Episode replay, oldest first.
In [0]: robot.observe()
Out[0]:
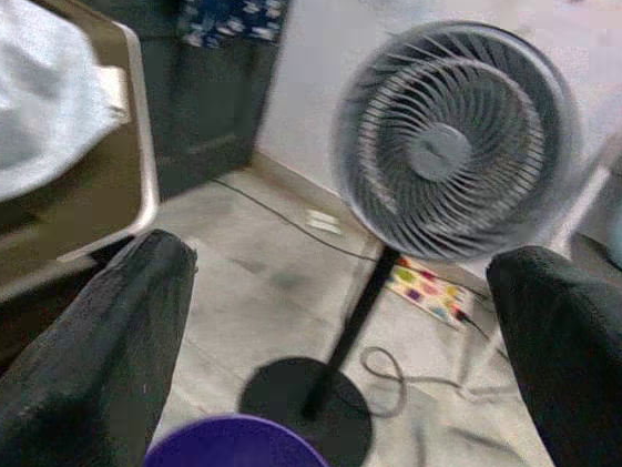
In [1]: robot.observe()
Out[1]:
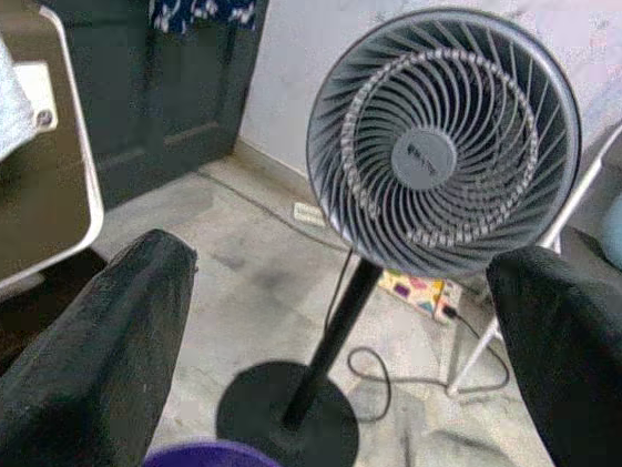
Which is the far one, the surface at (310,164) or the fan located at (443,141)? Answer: the surface at (310,164)
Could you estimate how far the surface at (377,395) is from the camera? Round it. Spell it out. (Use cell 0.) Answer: one hundred six centimetres
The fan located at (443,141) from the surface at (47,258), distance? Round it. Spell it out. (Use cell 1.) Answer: thirty-nine centimetres
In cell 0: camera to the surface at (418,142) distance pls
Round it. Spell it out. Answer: fifty centimetres
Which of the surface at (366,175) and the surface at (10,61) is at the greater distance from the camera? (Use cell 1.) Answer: the surface at (366,175)
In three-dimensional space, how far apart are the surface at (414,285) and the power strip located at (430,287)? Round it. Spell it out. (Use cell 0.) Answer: six centimetres
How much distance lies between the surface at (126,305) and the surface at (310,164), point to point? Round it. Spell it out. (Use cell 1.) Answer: forty-four centimetres
